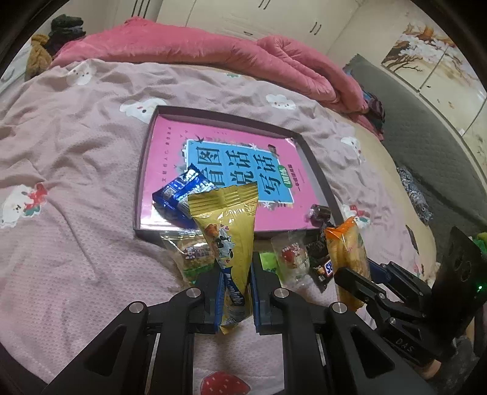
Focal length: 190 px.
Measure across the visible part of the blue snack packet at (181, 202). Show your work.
Actual size ≈ 6.6 cm
Opposite edges: (166, 218), (205, 177)
Size in the image = √((205 - 166)² + (218 - 177)²) = 57 px
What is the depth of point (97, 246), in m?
0.144
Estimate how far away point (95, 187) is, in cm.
18.3
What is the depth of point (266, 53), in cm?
58.1
